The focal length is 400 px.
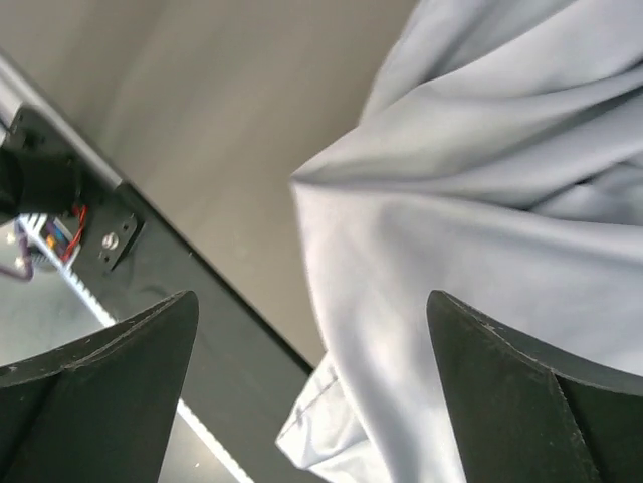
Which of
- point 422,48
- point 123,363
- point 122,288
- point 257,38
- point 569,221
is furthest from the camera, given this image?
point 122,288

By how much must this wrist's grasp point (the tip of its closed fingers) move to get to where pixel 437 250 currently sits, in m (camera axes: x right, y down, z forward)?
(0.070, -0.017, 0.075)

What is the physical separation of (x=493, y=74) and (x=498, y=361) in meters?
0.188

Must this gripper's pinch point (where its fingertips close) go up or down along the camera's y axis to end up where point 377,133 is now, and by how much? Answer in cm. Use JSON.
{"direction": "up", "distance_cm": 8.5}

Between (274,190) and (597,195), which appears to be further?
(274,190)

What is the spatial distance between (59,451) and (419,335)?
20.6 cm

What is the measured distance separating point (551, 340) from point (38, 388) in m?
0.258

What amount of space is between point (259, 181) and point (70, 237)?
8.89 inches

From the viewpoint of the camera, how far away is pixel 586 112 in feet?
0.688

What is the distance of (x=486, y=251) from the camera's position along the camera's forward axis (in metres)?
0.218

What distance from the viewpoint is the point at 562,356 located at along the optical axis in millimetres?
86

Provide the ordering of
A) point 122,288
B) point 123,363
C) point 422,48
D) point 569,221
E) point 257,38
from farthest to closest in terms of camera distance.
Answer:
point 122,288 → point 257,38 → point 422,48 → point 569,221 → point 123,363

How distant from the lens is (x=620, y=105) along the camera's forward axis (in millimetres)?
209

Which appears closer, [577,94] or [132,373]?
[132,373]

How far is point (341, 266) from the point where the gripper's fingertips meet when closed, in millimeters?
94

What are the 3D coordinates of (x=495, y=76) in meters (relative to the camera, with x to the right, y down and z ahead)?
(0.099, -0.095, 0.221)

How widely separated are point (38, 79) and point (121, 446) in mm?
466

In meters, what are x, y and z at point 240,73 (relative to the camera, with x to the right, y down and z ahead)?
(-0.068, -0.143, 0.328)

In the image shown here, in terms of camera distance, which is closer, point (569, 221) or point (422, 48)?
point (569, 221)

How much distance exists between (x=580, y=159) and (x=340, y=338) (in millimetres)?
171

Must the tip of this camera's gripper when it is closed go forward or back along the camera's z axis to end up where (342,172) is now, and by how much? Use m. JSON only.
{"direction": "forward", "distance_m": 0.087}

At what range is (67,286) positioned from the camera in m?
0.417

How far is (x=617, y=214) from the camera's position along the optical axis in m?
0.206

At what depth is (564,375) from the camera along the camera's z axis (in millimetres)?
73

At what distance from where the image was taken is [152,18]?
0.355m

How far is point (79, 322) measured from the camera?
1.368 ft

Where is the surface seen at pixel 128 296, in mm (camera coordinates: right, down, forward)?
(-192, 51, 388)
